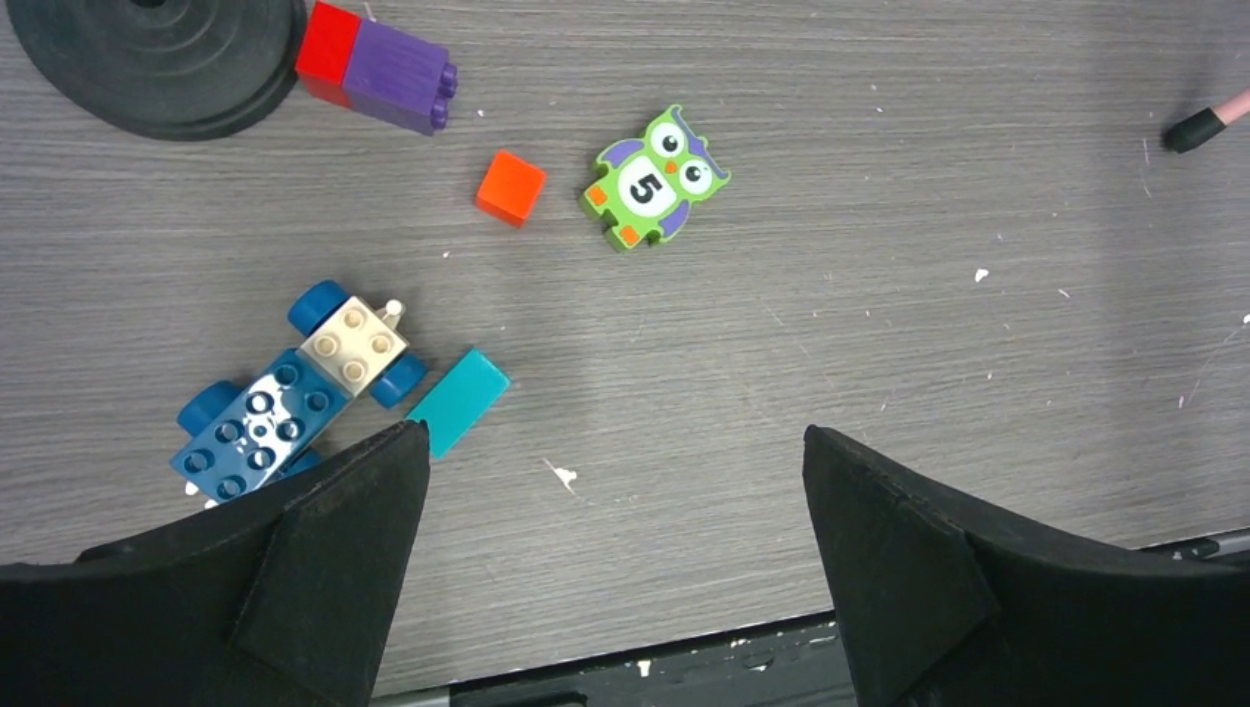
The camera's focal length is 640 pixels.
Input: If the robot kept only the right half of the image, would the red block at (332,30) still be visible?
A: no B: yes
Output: A
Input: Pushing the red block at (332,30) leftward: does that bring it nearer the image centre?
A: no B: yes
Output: A
